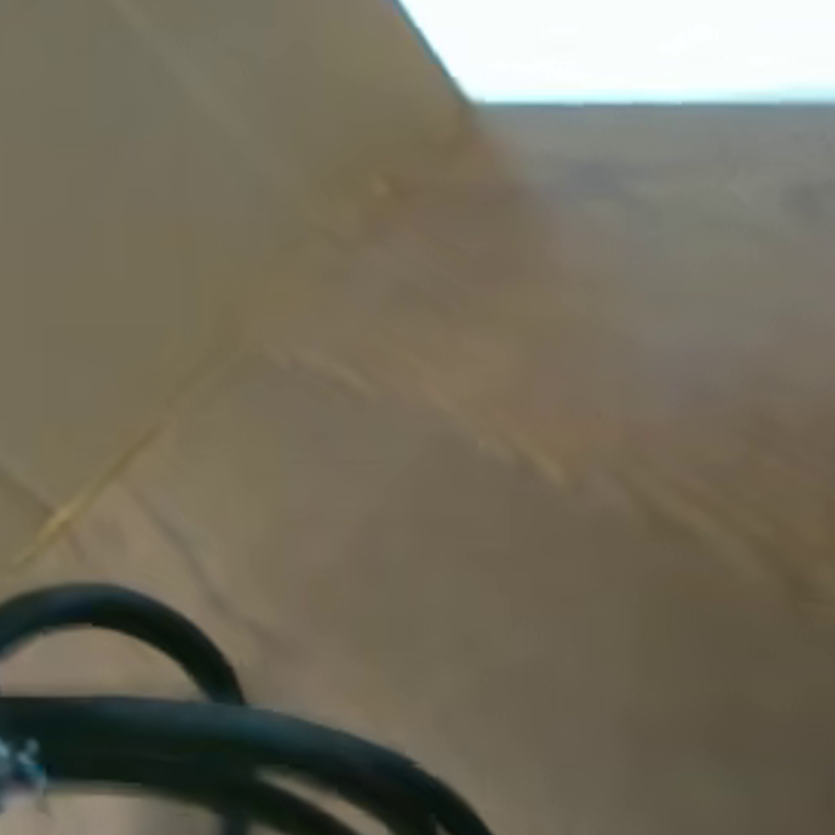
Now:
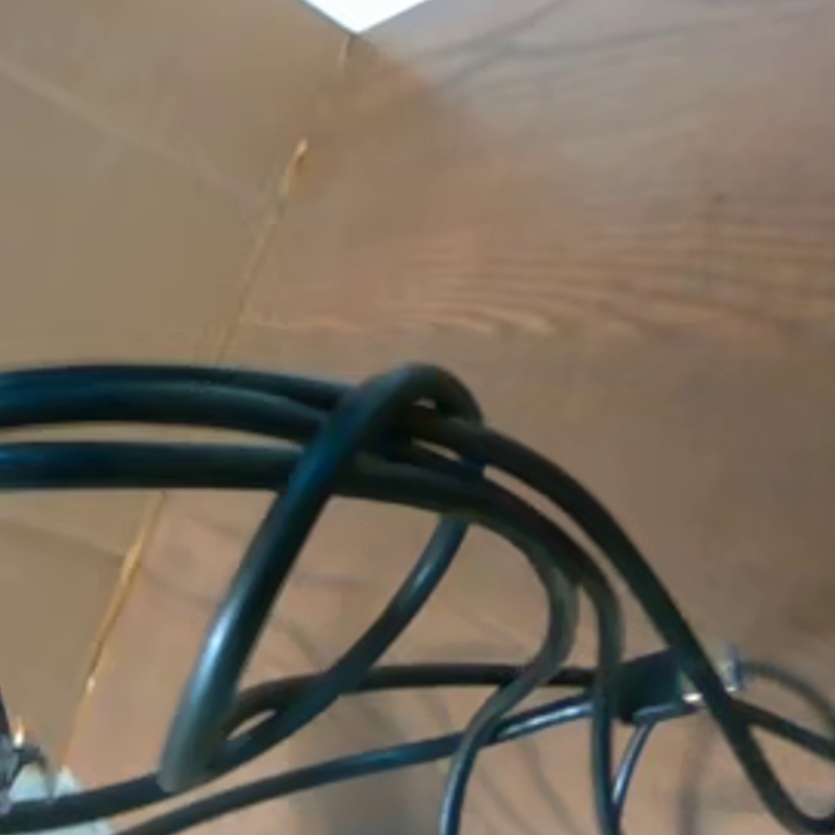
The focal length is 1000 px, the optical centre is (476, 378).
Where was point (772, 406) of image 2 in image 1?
[753, 650]
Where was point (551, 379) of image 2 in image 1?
[544, 525]
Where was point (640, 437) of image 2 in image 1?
[612, 622]
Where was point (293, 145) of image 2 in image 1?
[372, 184]
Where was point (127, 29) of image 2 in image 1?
[264, 20]
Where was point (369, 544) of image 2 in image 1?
[307, 608]
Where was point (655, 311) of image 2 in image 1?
[670, 505]
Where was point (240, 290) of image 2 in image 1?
[270, 299]
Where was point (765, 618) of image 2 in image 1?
out of view
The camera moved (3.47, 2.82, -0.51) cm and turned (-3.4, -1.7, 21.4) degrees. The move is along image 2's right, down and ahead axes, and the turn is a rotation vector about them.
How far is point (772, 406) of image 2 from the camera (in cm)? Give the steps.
Same point in image 1: (753, 650)
Lens distortion: small
Without the rotation = (753, 650) rotated by (3.4, 1.7, -21.4) degrees = (851, 467)
Disparity in x = 851 − 772 = 79 px
Pixels from centre = 851 − 476 = 375 px
Depth = (focal length × move right − pixels from centre × move ahead) ÷ disparity = (1000 × 3.47 − 375 × (-0.51)) ÷ 79 = (3470 − (-191.25)) ÷ 79 = 3661.25 ÷ 79 = 46.3 cm
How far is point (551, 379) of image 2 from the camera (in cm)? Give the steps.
Same point in image 1: (544, 525)
Lens distortion: small
Without the rotation = (544, 525) rotated by (3.4, 1.7, -21.4) degrees = (611, 426)
Disparity in x = 611 − 551 = 60 px
Pixels from centre = 611 − 476 = 135 px
Depth = (focal length × move right − pixels from centre × move ahead) ÷ disparity = (1000 × 3.47 − 135 × (-0.51)) ÷ 60 = (3470 − (-68.85)) ÷ 60 = 3538.85 ÷ 60 = 59.0 cm
